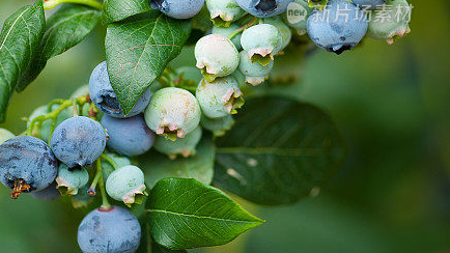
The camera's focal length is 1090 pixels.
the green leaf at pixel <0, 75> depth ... 25.1 centimetres
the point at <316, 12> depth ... 25.6 centimetres
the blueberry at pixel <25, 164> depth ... 25.1 centimetres
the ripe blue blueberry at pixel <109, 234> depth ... 25.9 centimetres
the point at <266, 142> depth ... 30.1 centimetres
